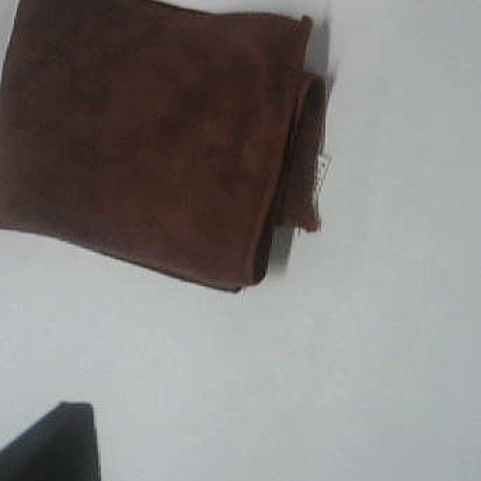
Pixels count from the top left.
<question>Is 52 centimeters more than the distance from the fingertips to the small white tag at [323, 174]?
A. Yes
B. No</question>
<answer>A. Yes</answer>
